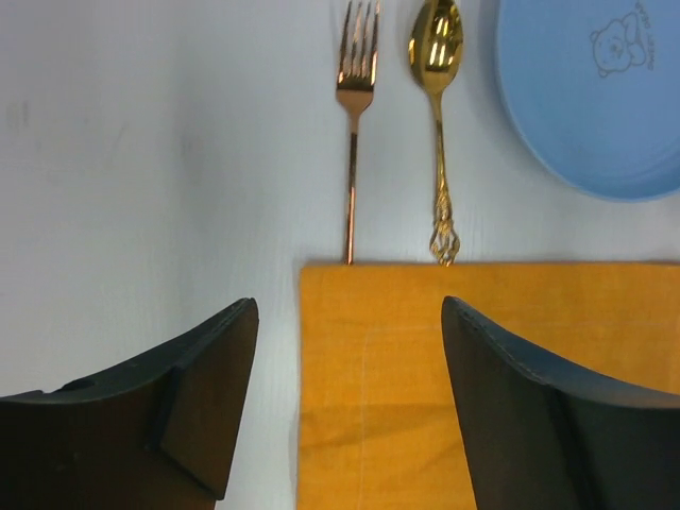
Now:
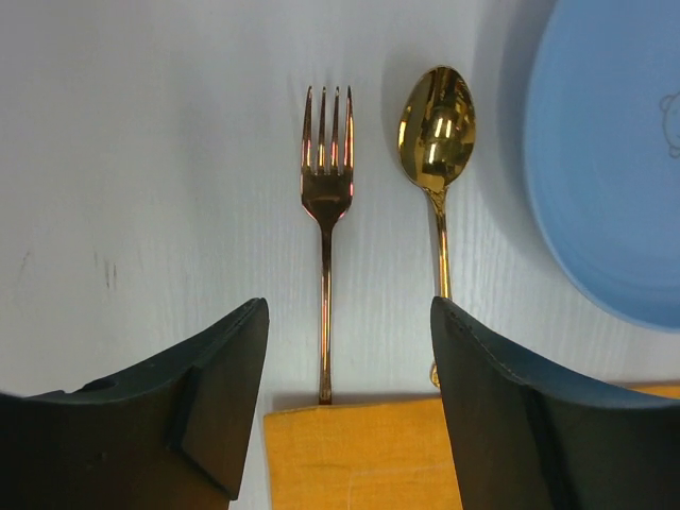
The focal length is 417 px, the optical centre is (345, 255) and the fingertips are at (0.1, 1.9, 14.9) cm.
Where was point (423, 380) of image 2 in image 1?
[424, 251]
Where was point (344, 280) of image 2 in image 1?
[366, 162]
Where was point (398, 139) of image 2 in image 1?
[409, 49]
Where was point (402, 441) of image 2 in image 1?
[408, 300]
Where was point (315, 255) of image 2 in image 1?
[344, 139]
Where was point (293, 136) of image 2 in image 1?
[332, 47]
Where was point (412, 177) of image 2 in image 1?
[417, 82]
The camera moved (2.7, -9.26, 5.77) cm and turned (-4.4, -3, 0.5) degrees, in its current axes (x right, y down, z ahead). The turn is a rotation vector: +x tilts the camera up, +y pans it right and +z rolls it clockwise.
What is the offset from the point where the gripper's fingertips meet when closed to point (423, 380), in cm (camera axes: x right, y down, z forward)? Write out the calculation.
In image 1: (424, 251)
Lens distortion: small
Without the rotation = (424, 251) rotated by (4.4, 3, -0.5) degrees = (447, 218)
Disparity in y = 218 - 380 = -162 px
Pixels from centre = 218 - 255 = -37 px
Depth = (focal length * move down - pixels from centre * move ahead) / disparity = (417 * (-9.26) - (-37) * 5.77) / (-162) = (-3861.42 - (-213.49)) / (-162) = -3647.93 / (-162) = 22.5 cm
Right of the camera = (x - centre x) * depth / focal length = (423 - 345) * 22.5 / 417 = 4.2 cm
Down from the camera = (y - centre y) * depth / focal length = (380 - 255) * 22.5 / 417 = 6.7 cm
Offset = (right, down, depth) - fingertips = (4.2, 6.7, 22.5) - (0.1, 1.9, 14.9) = (4.1, 4.8, 7.6) cm
Is that point where the fingertips would close? no
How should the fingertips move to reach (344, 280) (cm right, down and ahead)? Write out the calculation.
In image 1: (366, 162)
Lens distortion: small
Without the rotation = (366, 162) rotated by (4.4, 3, -0.5) degrees = (388, 127)
Disparity in y = 127 - 280 = -153 px
Pixels from centre = 127 - 255 = -128 px
Depth = (focal length * move down - pixels from centre * move ahead) / disparity = (417 * (-9.26) - (-128) * 5.77) / (-153) = (-3861.42 - (-738.56)) / (-153) = -3122.86 / (-153) = 20.4 cm
Right of the camera = (x - centre x) * depth / focal length = (344 - 345) * 20.4 / 417 = 0.0 cm
Down from the camera = (y - centre y) * depth / focal length = (280 - 255) * 20.4 / 417 = 1.2 cm
Offset = (right, down, depth) - fingertips = (0.0, 1.2, 20.4) - (0.1, 1.9, 14.9) = (-0.1, -0.7, 5.5) cm
Is that point where the fingertips would close? no
